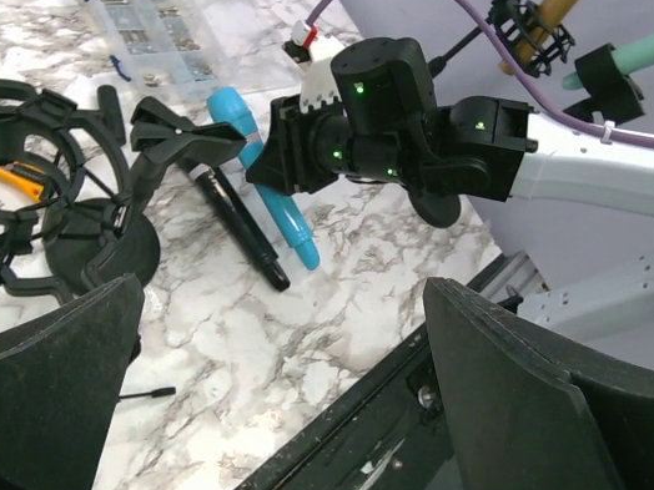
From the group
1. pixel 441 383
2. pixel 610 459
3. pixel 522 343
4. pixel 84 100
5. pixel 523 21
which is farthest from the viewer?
pixel 523 21

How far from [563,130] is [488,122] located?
58mm

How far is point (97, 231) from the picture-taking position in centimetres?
22.0

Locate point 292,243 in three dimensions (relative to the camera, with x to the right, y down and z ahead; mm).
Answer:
(-41, -2, 581)

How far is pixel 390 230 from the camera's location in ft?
2.435

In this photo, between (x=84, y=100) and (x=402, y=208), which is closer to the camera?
(x=84, y=100)

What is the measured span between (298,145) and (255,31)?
0.364 metres

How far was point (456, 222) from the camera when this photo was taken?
2.746 feet

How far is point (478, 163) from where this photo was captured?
38.5 cm

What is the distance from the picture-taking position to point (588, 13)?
0.699 m

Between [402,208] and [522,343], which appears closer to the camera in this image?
[522,343]

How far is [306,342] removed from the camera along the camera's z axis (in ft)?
1.924

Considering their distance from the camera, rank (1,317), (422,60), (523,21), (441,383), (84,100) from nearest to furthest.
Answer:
(441,383) → (422,60) → (1,317) → (84,100) → (523,21)

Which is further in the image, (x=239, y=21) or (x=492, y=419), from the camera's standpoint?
(x=239, y=21)

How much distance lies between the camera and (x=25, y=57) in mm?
517

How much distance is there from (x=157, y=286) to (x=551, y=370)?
1.573 ft

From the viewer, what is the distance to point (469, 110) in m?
0.406

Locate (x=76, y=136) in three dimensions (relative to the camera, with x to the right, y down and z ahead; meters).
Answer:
(-0.273, -0.119, 0.517)

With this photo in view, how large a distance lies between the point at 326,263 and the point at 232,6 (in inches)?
16.78

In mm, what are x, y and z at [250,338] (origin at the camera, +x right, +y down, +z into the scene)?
(-86, 104, 547)

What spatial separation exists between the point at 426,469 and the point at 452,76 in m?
0.636

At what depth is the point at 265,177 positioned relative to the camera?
54.0cm

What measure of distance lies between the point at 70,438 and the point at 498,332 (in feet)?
0.303
